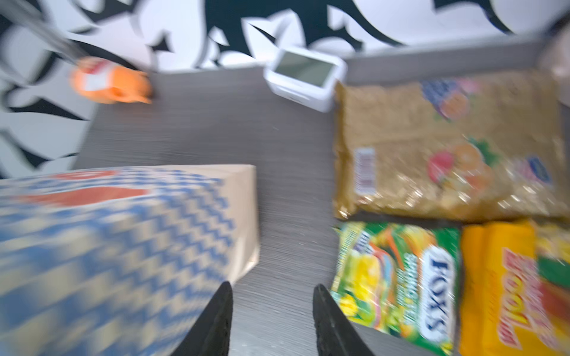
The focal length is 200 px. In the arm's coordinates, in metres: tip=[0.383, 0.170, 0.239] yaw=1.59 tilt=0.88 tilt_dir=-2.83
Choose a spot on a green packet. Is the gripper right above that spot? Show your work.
Green packet: at (394, 289)
Where the gripper would land: (322, 270)
Offset right in the picture ≈ 0.085 m
Offset up in the picture ≈ -0.018 m
Picture right, in the arm's axes = (cos(yaw), sin(yaw)) = (cos(1.59), sin(1.59)) = (-0.019, 1.000)
Picture up, in the arm's axes = (-sin(yaw), cos(yaw)) = (-1.000, -0.019)
Move = offset right × picture right + offset up × picture up = 0.085 × (-0.019, 1.000) + (-0.018) × (-1.000, -0.019) = (0.016, 0.085) m
Goal = tip + move = (0.383, 0.170) + (0.016, 0.085) = (0.399, 0.255) m
Distance to move = √(0.016² + 0.085²) = 0.086 m
Lined up (within 0.02 m)? 0.086 ≥ 0.02, so no
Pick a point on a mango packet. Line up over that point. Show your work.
Mango packet: at (505, 323)
Where the gripper would land: (322, 270)
Offset right in the picture ≈ 0.170 m
Offset up in the picture ≈ -0.039 m
Picture right, in the arm's axes = (cos(yaw), sin(yaw)) = (cos(1.59), sin(1.59)) = (-0.019, 1.000)
Picture up, in the arm's axes = (-sin(yaw), cos(yaw)) = (-1.000, -0.019)
Move = offset right × picture right + offset up × picture up = 0.170 × (-0.019, 1.000) + (-0.039) × (-1.000, -0.019) = (0.036, 0.171) m
Goal = tip + move = (0.383, 0.170) + (0.036, 0.171) = (0.419, 0.341) m
Distance to move = √(0.036² + 0.171²) = 0.175 m
Lined up before moving (within 0.02 m)? 0.175 ≥ 0.02, so no
